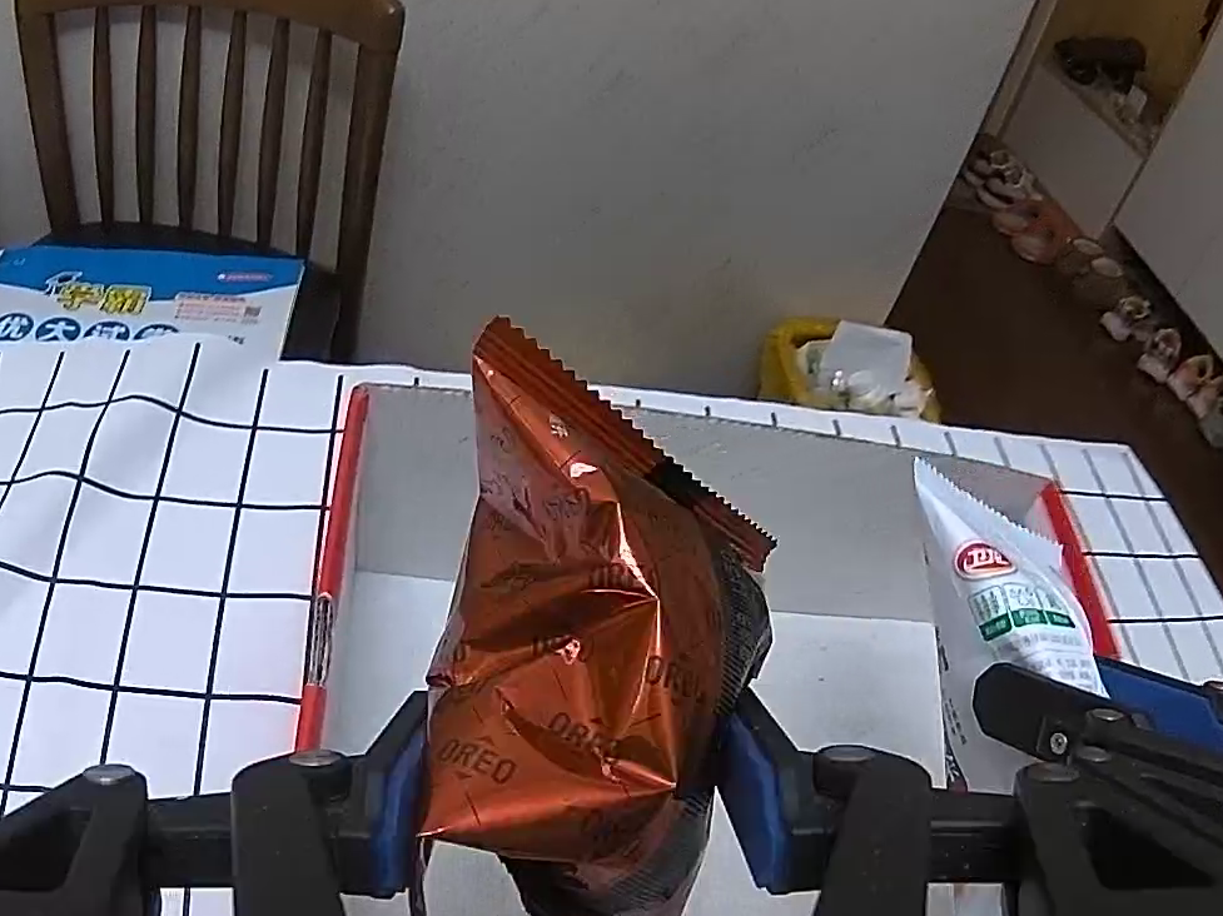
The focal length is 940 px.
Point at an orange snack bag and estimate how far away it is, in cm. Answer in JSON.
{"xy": [592, 657], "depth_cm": 12.4}
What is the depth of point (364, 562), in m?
0.37
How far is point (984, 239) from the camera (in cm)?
231.5
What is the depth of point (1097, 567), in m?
0.47
